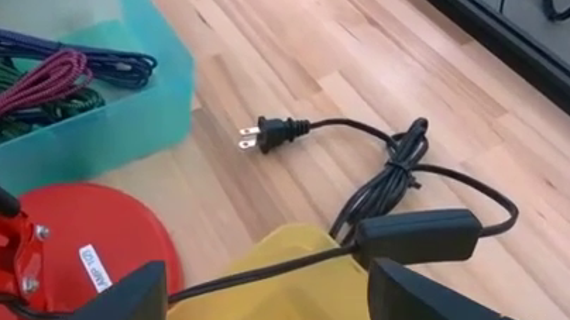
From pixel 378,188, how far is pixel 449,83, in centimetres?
14.8
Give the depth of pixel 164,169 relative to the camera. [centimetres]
32.8
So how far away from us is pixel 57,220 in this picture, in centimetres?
26.6
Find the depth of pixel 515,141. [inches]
14.6
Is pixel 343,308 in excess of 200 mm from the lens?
Yes.
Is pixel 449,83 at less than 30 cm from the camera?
No.
